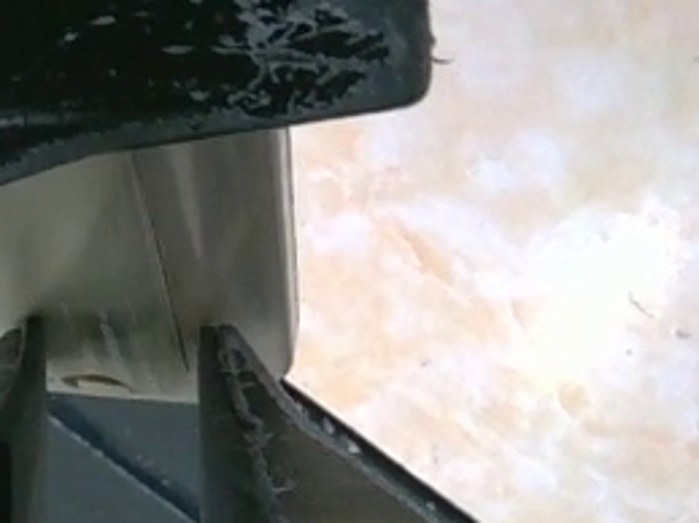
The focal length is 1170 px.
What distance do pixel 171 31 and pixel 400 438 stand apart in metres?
0.319

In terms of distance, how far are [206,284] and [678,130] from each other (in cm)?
22.5

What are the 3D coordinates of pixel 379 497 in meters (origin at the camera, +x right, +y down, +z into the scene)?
(0.002, 0.018, 0.094)

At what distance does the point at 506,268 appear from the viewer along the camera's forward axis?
1.178 ft

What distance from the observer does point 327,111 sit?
9.0 cm

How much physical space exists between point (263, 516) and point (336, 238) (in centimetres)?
27.7

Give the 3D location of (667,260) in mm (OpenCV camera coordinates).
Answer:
(88, -1, 349)

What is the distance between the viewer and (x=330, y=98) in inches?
3.49

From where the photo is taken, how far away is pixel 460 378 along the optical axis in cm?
37.7

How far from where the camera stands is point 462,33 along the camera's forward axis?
1.083 ft

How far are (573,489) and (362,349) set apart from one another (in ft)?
0.258

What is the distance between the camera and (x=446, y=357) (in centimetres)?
37.5

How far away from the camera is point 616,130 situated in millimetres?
335

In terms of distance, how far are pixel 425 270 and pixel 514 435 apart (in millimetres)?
62

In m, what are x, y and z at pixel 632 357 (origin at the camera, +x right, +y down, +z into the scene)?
(0.081, 0.027, 0.364)

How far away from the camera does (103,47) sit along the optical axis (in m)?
0.083

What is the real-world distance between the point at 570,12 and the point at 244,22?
257mm

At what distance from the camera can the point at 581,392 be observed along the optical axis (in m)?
0.372
